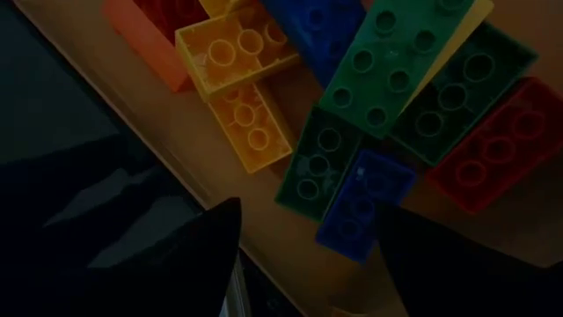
Prompt: Is the gripper currently left of the green brick near (491, 60)? Answer in JSON.
Response: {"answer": true}

Prompt: Would the blue brick near (380, 180) need to be nudged right or left to be horizontally centred in the image? Answer in JSON.
Response: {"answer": "left"}

Prompt: In the camera image, is the blue brick near (380, 180) up or down from the green brick near (491, 60)? Answer in JSON.
Response: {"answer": "down"}

Prompt: i'm wondering: would 63mm forward take the fingertips past the green brick near (491, 60)? Answer in JSON.
Response: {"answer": true}

